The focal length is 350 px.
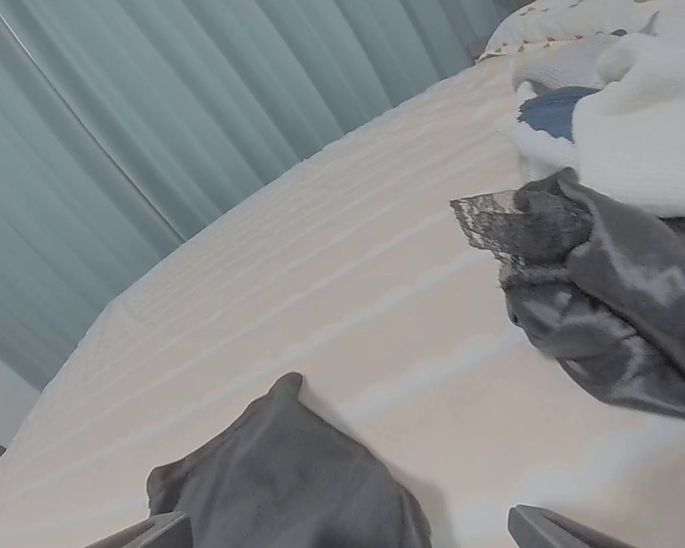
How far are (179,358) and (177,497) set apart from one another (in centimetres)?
22.2

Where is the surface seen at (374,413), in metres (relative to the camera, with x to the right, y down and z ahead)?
(0.017, 0.072, 0.170)

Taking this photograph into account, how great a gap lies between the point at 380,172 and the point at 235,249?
0.293 m

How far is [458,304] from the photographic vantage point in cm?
20.2

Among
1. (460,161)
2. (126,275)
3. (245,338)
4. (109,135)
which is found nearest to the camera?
(245,338)

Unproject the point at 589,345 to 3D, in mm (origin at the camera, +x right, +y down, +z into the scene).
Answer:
(97, 24, 117)

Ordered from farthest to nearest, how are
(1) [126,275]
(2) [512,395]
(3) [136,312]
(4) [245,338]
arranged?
1. (1) [126,275]
2. (3) [136,312]
3. (4) [245,338]
4. (2) [512,395]

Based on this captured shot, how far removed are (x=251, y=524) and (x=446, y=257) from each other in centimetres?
20.8

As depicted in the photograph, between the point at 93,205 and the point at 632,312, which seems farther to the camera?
the point at 93,205

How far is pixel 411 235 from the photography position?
30.2 cm

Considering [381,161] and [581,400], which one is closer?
[581,400]

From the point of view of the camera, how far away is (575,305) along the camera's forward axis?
0.401 ft

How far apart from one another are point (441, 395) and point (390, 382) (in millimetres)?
32

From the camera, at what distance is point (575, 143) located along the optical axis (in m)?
0.141

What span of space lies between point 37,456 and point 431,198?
0.756 meters

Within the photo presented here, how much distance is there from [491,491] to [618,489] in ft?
0.153

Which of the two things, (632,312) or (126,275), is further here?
(126,275)

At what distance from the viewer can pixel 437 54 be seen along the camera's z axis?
1174mm

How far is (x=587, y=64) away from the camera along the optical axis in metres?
0.186

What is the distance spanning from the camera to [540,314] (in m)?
0.135

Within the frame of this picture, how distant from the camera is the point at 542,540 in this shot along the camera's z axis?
0.060 meters

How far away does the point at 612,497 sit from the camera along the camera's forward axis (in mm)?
83

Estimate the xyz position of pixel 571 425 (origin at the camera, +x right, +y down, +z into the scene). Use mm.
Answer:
(90, 55, 112)
